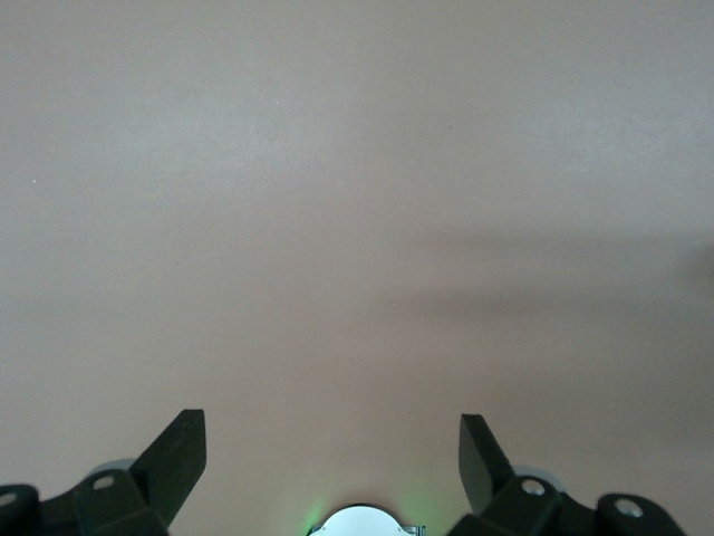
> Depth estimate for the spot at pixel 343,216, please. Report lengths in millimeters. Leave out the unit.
624
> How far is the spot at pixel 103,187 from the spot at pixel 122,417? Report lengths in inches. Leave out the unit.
14.4
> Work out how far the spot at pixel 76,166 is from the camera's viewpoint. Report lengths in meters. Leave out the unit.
0.613
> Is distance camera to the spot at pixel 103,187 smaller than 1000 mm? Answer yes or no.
yes
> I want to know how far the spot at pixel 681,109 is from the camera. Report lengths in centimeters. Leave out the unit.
58.7
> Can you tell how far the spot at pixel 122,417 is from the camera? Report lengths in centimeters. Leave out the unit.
69.7
